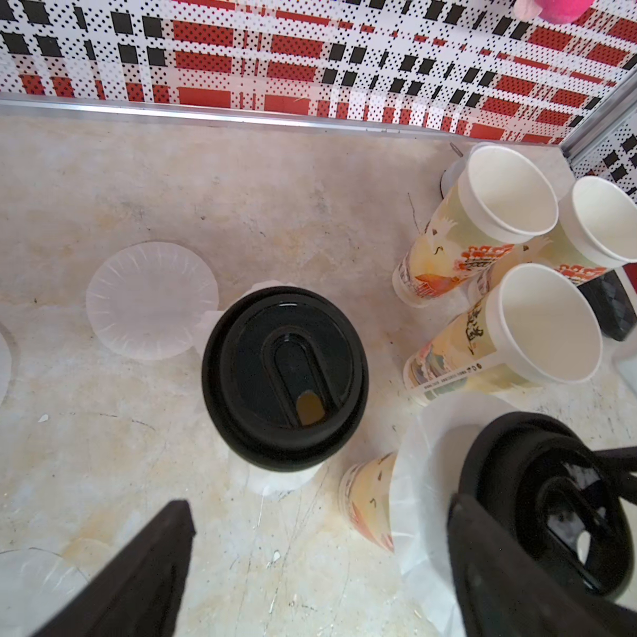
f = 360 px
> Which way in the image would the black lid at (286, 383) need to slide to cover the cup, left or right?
Right
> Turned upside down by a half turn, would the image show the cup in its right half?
No
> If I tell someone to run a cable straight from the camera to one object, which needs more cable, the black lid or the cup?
The cup
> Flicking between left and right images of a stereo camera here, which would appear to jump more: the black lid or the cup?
The black lid
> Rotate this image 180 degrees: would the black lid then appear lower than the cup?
No
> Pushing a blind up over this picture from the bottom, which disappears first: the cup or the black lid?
The black lid
